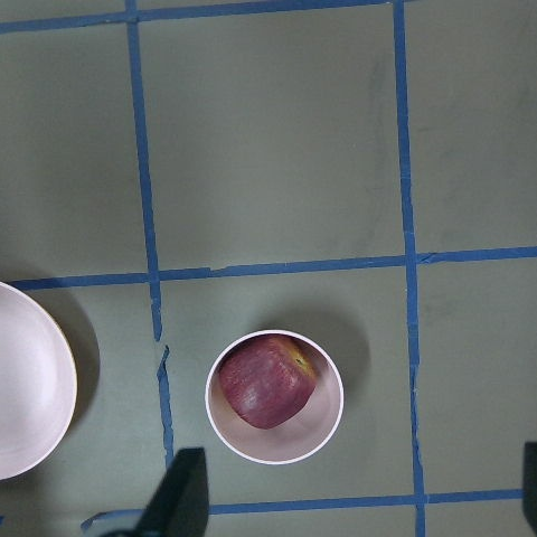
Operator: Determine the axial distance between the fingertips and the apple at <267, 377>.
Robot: ~11.6 inches
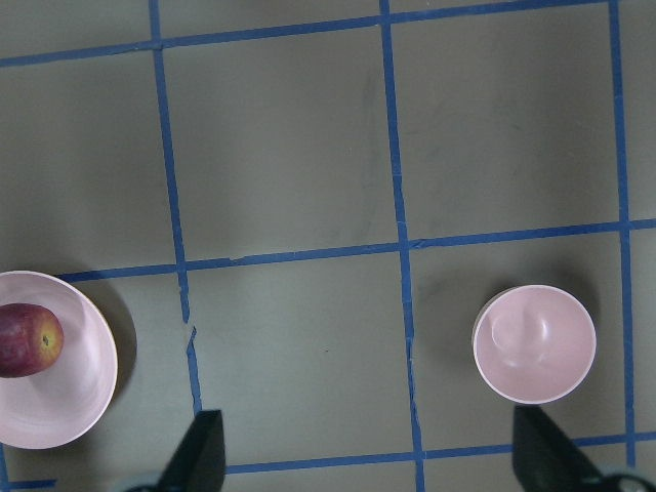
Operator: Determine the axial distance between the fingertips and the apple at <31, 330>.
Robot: ~11.6 inches
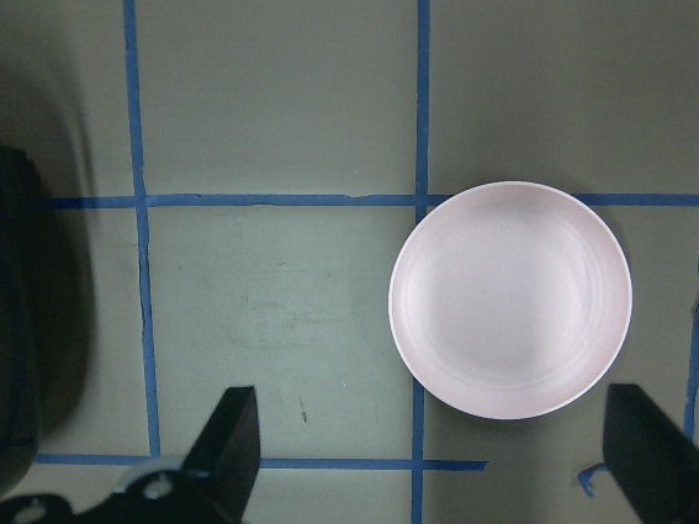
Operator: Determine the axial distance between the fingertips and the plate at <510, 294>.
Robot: ~12.7 inches
